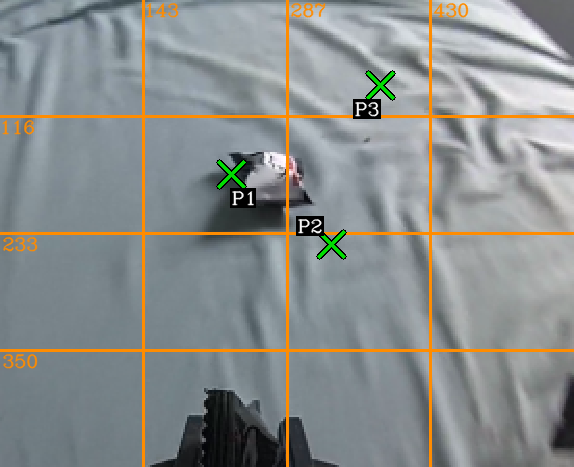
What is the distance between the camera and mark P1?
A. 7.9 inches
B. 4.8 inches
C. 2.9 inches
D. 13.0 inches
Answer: D
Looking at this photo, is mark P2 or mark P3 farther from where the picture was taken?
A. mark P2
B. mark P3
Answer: B
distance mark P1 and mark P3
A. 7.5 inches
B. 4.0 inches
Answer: A
